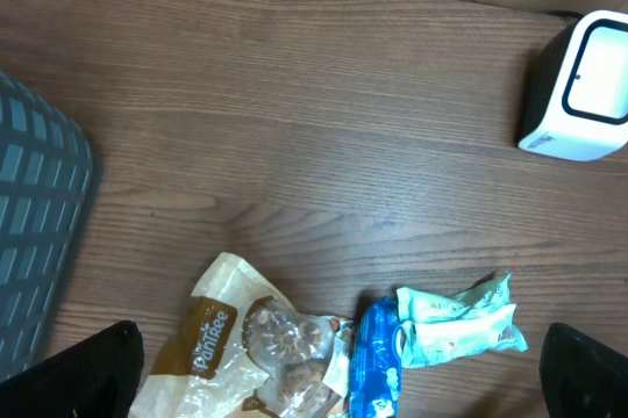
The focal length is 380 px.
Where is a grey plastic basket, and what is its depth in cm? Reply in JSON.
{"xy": [30, 170], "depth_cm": 27.3}
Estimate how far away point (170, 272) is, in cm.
38.6
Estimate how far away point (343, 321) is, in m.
0.386
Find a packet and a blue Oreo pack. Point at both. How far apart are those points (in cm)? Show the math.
Packet: at (442, 341), depth ≈ 36.1 cm
Blue Oreo pack: at (375, 364), depth ≈ 35.1 cm
Offset in the image plane ≈ 6.8 cm
Depth offset = 36.1 − 35.1 = 1.0 cm
Straight-line distance = √(offset in the image plane² + depth offset²) = √(6.8² + 1.0²) = 6.9 cm
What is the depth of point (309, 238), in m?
0.396
